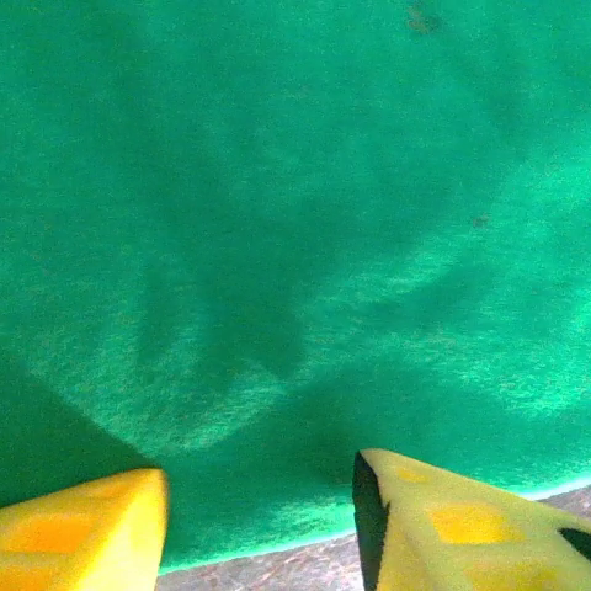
Query: Along the tool's up/down axis, how far is the green cloth near (x=229, y=245) from the gripper's pointing line (cm)? Use a full sentence.
Result: The up/down offset of the green cloth near (x=229, y=245) from the tool axis, in the gripper's own frame, is 4.3 cm up.
Query: how much to nudge the hand left or right for the green cloth near (x=229, y=245)
Answer in cm. Use a full sentence.
Result: Taken left-right from the claw, the green cloth near (x=229, y=245) is located 0.5 cm to the left.
